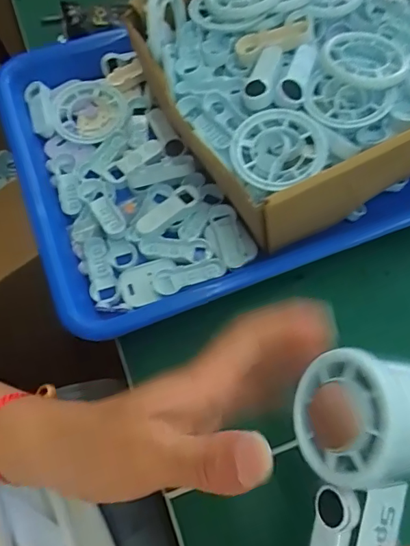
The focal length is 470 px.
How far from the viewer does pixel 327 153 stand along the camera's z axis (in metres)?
0.29

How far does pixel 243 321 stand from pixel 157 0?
8.86 inches

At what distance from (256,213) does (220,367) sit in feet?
0.35

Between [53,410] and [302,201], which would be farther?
[302,201]

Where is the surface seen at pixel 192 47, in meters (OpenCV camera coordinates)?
(-0.008, -0.157, 0.340)

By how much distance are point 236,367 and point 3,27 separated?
2.216 feet

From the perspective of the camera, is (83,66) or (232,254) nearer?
(232,254)

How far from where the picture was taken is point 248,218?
29.3 cm

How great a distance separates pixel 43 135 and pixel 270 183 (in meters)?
0.20

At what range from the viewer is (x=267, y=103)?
30.2 cm

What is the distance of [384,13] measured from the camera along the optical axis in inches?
13.14

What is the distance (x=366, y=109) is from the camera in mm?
294

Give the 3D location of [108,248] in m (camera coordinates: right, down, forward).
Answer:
(-0.068, -0.017, 0.342)

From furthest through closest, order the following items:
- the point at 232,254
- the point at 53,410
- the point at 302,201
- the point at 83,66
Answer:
the point at 83,66 > the point at 232,254 > the point at 302,201 > the point at 53,410

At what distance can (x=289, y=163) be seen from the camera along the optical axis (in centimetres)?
28.9

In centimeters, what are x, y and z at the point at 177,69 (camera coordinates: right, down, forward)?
(-1.8, -14.0, 33.5)

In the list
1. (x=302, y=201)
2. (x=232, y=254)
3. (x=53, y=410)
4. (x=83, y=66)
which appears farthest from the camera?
(x=83, y=66)

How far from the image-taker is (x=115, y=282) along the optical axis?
33.5 centimetres

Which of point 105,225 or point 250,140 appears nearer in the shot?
point 250,140

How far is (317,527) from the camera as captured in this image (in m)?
0.21

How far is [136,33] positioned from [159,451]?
28.9 cm

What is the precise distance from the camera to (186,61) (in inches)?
13.28

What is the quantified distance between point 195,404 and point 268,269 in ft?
0.42
